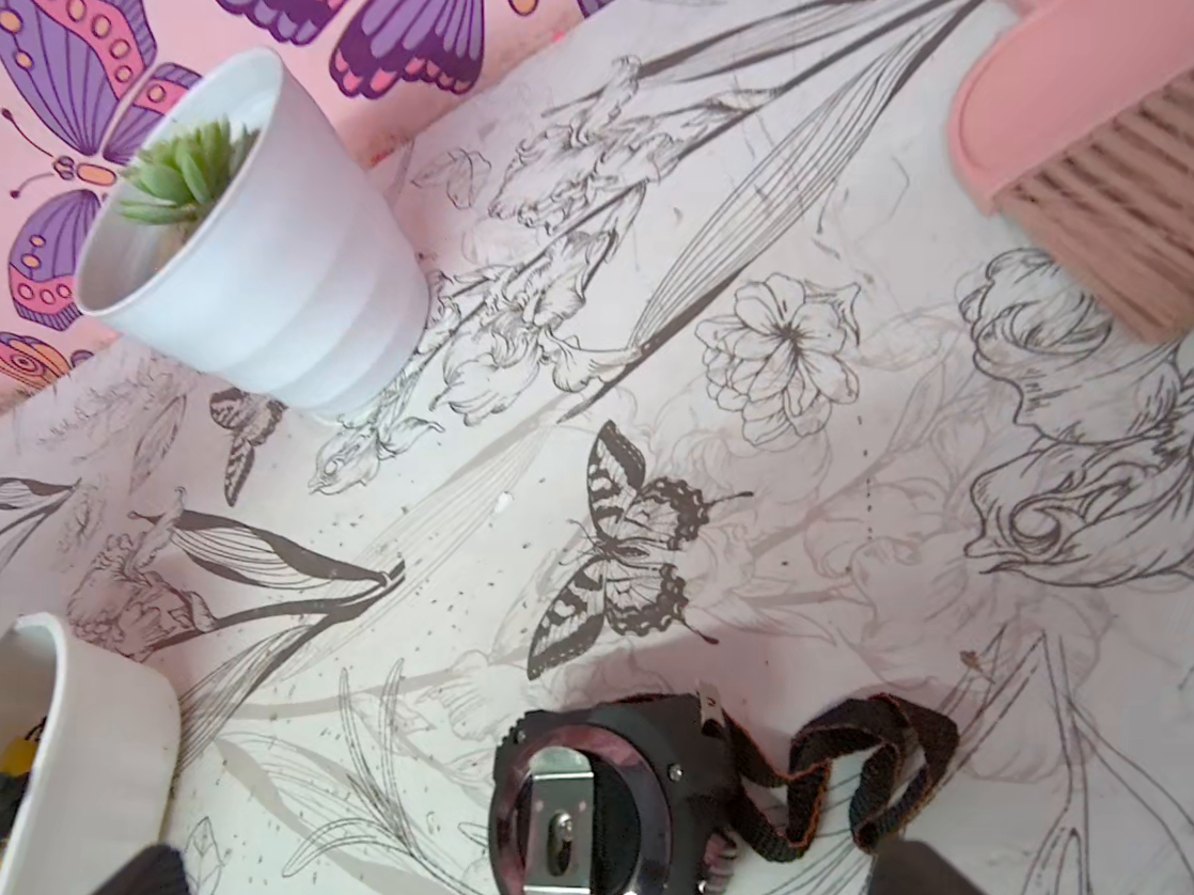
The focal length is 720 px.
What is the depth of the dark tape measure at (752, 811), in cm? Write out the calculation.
Real size ~ 11.1 cm
Edges: (490, 851), (938, 783)
Apparent size = sqrt((938 - 490)**2 + (851 - 783)**2) = 453 px
Depth = focal length * real size / apparent size = 720 * 11.1 / 453 = 17.6 cm
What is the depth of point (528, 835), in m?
0.188
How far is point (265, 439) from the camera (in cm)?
40.2
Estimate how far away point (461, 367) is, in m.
0.334
